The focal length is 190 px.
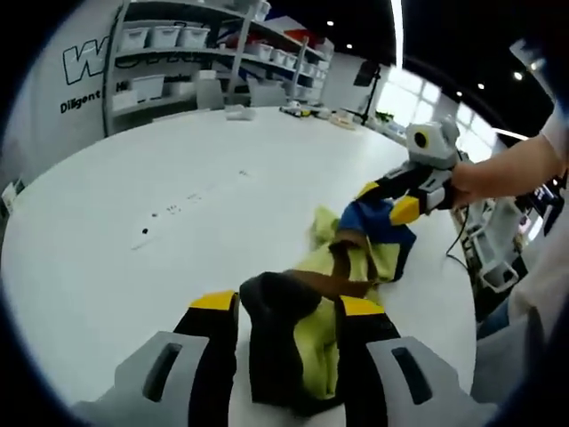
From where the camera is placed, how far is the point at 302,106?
109.1cm

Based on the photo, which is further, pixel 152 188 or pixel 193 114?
pixel 193 114

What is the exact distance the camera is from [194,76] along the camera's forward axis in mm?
1560

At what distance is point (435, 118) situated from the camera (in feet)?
11.944

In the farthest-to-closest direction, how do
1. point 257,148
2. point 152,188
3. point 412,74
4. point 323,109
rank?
point 412,74, point 323,109, point 257,148, point 152,188

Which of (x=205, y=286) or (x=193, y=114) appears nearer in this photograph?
(x=205, y=286)

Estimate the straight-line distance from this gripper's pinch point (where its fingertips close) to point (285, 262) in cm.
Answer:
10.9

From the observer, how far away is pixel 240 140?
53.1 cm

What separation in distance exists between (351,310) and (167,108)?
2.521 metres

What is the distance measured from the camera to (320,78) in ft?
12.279

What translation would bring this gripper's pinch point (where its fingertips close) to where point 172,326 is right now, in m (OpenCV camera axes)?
(-0.112, 0.061, 0.010)

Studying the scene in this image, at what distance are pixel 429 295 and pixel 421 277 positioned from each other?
0.132 feet

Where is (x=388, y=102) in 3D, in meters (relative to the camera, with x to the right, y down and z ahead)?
(2.785, -3.047, 4.031)

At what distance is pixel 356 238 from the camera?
19.9cm

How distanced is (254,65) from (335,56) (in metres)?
2.952

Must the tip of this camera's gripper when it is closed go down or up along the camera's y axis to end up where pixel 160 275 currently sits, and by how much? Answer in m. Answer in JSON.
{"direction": "down", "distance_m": 0.021}

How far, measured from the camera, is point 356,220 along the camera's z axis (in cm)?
21.5

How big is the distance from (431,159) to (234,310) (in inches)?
11.46

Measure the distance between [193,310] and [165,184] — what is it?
0.299m

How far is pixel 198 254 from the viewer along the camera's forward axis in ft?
0.688

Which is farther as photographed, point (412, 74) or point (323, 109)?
point (412, 74)

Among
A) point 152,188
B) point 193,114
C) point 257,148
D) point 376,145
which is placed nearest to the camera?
point 152,188

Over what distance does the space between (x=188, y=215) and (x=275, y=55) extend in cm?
309.0

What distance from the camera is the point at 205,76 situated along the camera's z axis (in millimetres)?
1569

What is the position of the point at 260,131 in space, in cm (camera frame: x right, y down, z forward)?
(-10.1, -30.2, 64.8)

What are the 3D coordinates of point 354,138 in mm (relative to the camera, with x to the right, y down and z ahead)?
(370, -418, 957)

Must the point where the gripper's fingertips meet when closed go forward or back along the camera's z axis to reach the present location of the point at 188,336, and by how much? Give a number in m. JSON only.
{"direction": "back", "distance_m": 0.067}
